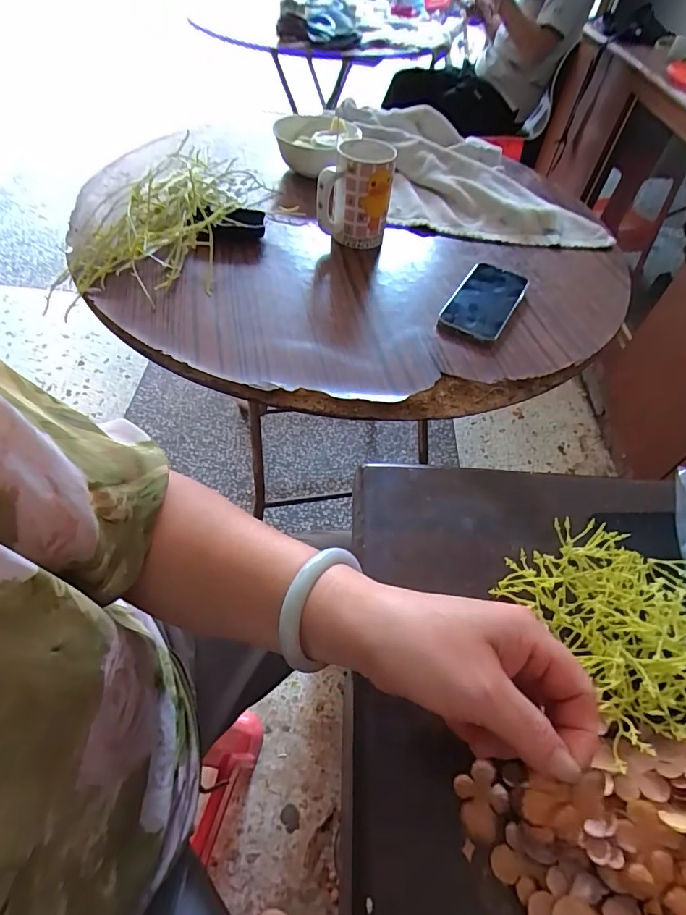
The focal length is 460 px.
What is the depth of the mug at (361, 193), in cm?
66.3
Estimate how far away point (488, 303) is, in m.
0.612
